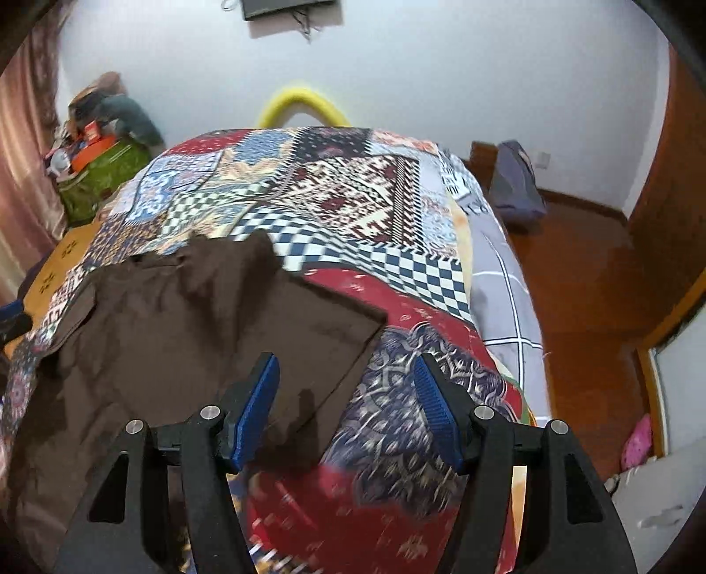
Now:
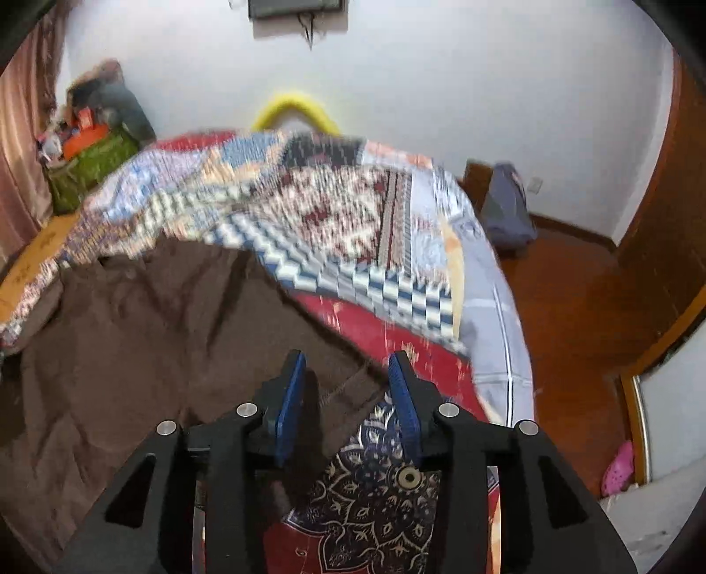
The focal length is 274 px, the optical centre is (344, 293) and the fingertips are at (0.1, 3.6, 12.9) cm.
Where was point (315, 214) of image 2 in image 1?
[332, 203]
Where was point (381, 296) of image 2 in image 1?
[397, 271]
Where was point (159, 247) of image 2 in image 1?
[191, 243]
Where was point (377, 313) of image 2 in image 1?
[393, 286]
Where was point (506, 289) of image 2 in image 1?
[513, 261]
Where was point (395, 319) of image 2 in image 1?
[410, 292]
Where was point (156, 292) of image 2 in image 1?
[194, 284]
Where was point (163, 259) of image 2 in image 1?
[197, 254]
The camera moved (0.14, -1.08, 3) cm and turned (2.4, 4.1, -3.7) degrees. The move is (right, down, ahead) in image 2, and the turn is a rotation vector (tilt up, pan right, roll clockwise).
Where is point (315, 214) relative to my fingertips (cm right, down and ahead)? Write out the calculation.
In image 1: (332, 203)
Lens distortion: small
Without the rotation = (332, 203) rotated by (-2.4, -4.1, 3.7) degrees = (318, 214)
Shift in x = 318 − 315 = 3 px, too small to triangulate
Estimated depth ≈ 34.6 cm
Right of the camera ≈ -3.8 cm
Down from the camera ≈ -10.3 cm
Offset = (right, down, depth) − fingertips = (-3.8, -10.3, 34.6) − (0.1, 3.6, 12.9) = (-3.9, -13.9, 21.7) cm
Between the fingers? no
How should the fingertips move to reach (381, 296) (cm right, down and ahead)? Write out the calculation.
In image 1: (397, 271)
Lens distortion: small
Without the rotation = (397, 271) rotated by (-2.4, -4.1, 3.7) degrees = (378, 285)
Shift in y = 285 − 296 = -11 px
Pixels from centre = 285 − 293 = -8 px
Depth = (focal length × move down − pixels from centre × move ahead) / shift = (274 × (-1.08) − (-8) × 3) / (-11) = (-295.92 − (-24)) / (-11) = -271.92 / (-11) = 24.7 cm
Right of the camera = (x − centre x) × depth / focal length = (381 − 344) × 24.7 / 274 = 3.3 cm
Down from the camera = (y − centre y) × depth / focal length = (296 − 293) × 24.7 / 274 = 0.3 cm
Offset = (right, down, depth) − fingertips = (3.3, 0.3, 24.7) − (0.1, 3.6, 12.9) = (3.2, -3.3, 11.8) cm
Between the fingers? no
